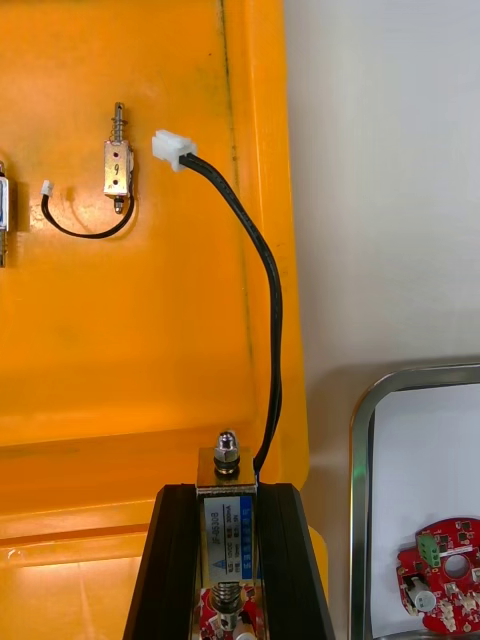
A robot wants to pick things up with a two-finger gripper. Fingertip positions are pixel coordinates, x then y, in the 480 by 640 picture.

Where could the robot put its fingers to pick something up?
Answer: [[89, 169], [153, 177]]

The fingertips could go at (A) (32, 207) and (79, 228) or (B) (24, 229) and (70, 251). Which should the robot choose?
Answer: A

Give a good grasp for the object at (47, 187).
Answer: [[33, 208], [80, 207]]

